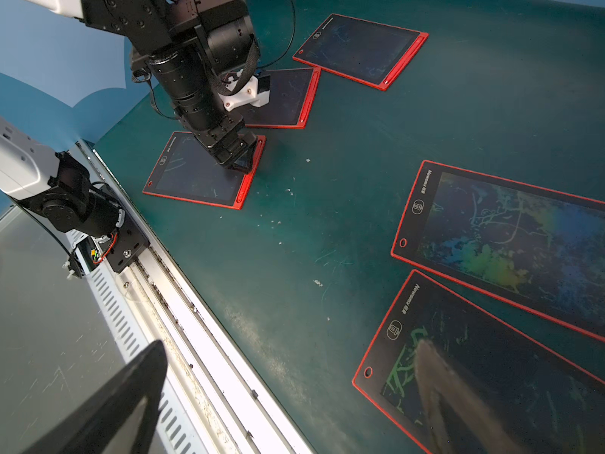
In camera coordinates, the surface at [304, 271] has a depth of 35.7 cm.
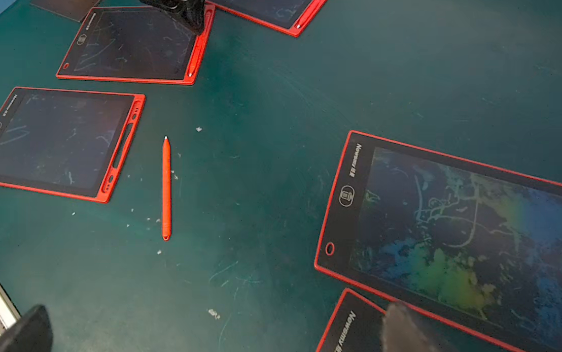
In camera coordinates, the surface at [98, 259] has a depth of 34.1 cm.
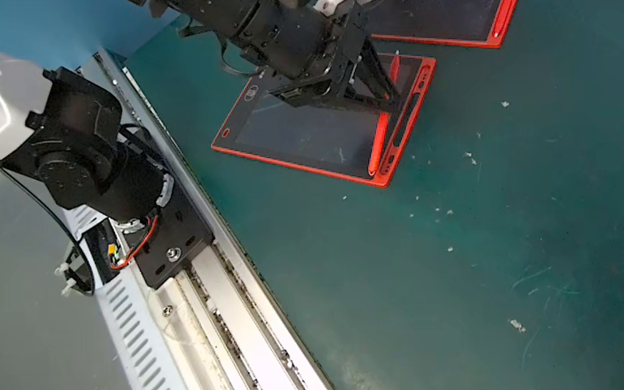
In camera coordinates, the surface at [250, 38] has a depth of 36.3 cm.
